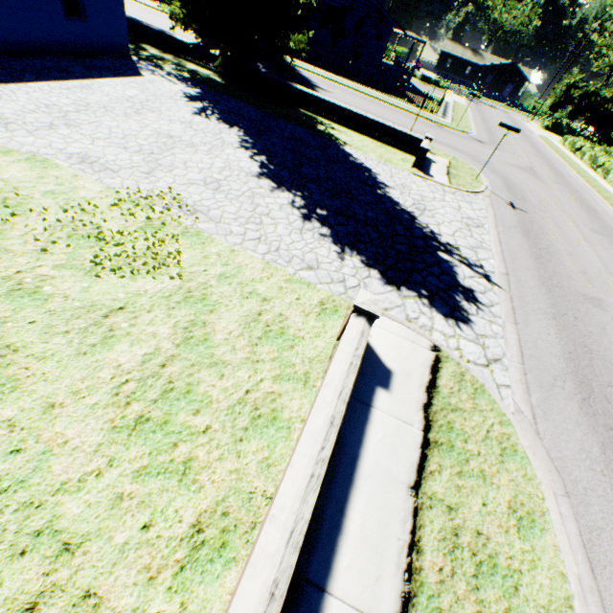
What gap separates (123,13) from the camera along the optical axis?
45.6ft

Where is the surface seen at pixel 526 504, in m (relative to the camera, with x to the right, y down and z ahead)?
(3.00, 2.70, 4.18)

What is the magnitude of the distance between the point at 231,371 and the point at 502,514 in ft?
13.4

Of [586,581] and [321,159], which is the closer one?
[586,581]

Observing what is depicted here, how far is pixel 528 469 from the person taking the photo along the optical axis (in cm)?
456

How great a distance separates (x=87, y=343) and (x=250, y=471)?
2823mm

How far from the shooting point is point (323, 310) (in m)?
5.93

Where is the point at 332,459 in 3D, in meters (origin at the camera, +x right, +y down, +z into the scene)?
(0.34, 1.95, 3.92)

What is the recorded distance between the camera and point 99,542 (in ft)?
9.50

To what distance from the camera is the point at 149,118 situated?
1017 cm

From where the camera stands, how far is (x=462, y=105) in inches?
1540

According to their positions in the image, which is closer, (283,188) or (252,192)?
(252,192)

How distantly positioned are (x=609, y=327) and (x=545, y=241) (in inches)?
187

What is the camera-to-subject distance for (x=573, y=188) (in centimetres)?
2125

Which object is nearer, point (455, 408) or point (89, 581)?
point (89, 581)

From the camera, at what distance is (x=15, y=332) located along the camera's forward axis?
406 centimetres

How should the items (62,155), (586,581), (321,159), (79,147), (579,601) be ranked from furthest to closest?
(321,159) → (79,147) → (62,155) → (586,581) → (579,601)

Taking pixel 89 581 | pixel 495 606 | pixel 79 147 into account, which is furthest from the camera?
pixel 79 147

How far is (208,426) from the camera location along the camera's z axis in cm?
388

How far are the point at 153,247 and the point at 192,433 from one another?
12.3 ft

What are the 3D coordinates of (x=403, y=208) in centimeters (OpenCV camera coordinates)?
(336, -339, 1058)

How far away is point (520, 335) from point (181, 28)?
63.4 feet

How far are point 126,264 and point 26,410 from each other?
8.93 feet
